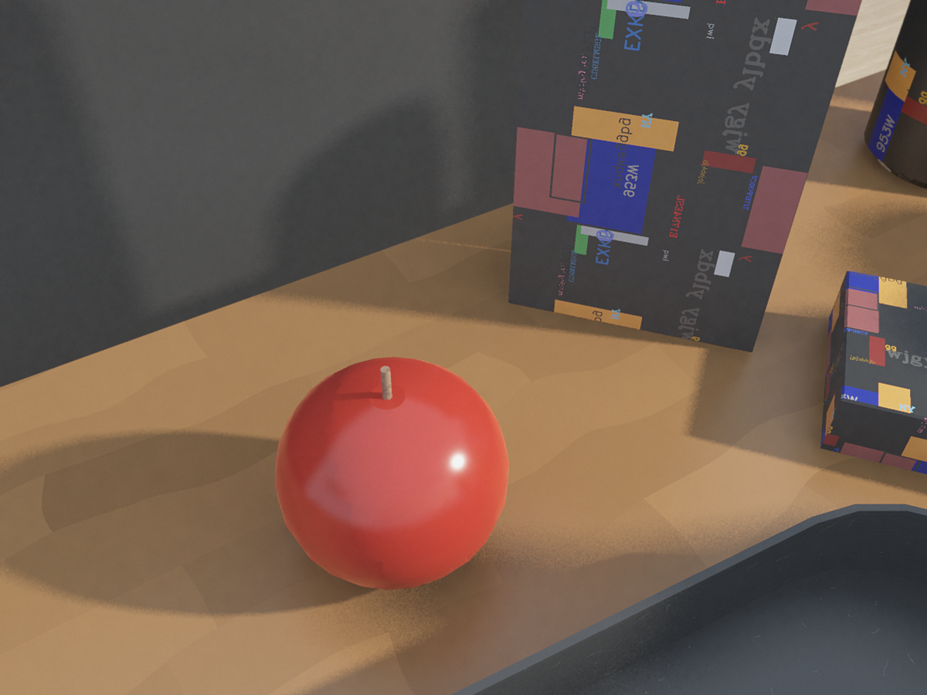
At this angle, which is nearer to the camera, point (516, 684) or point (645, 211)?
point (516, 684)

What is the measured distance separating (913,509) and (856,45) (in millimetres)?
2506

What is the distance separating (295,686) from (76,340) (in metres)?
0.349

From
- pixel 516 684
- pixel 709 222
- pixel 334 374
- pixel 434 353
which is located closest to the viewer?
pixel 516 684

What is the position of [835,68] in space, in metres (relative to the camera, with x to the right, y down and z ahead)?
(0.111, -0.083, 0.262)

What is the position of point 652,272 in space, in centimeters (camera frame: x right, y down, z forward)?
(7.1, -2.8, 33.0)

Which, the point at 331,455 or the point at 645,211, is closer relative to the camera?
the point at 331,455

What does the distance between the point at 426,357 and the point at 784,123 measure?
0.493 ft

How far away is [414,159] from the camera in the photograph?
58.1 cm

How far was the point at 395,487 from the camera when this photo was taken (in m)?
0.225

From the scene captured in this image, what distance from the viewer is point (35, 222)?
467 millimetres

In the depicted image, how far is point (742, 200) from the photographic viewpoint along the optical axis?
0.983ft

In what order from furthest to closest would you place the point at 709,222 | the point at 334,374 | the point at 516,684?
the point at 709,222
the point at 334,374
the point at 516,684

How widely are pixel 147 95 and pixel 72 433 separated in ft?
0.730

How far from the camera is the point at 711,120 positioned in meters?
0.284

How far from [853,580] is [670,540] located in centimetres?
5.4

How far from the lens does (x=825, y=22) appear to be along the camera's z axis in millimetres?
255

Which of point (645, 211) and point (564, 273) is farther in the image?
point (564, 273)

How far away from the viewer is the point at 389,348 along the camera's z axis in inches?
13.47

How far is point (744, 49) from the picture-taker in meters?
0.267

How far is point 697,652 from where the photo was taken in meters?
0.247

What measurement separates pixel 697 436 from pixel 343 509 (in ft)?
0.463

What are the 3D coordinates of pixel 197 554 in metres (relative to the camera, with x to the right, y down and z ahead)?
(-0.083, 0.064, 0.273)
